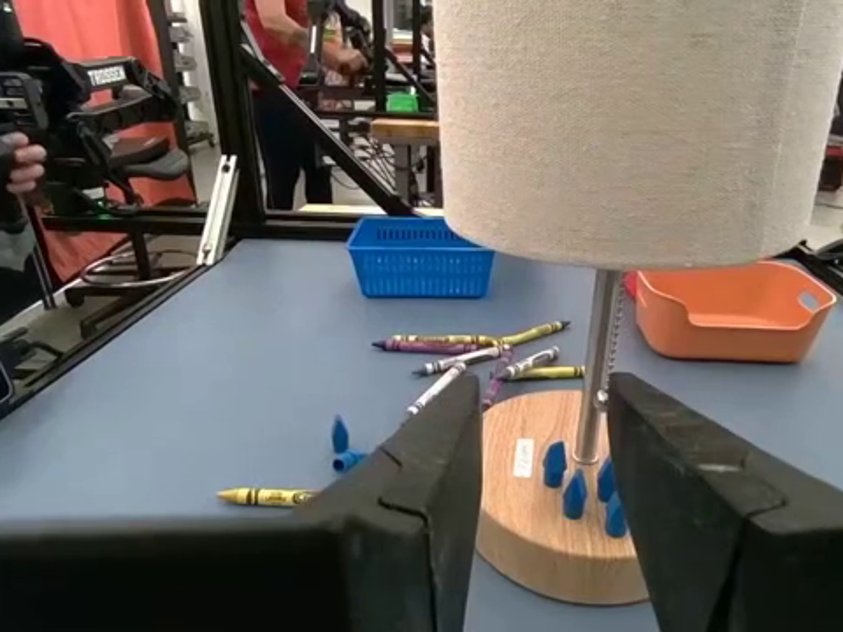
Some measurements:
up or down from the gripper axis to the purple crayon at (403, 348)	down
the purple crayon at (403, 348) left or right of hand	left
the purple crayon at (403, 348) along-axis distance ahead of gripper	35 centimetres
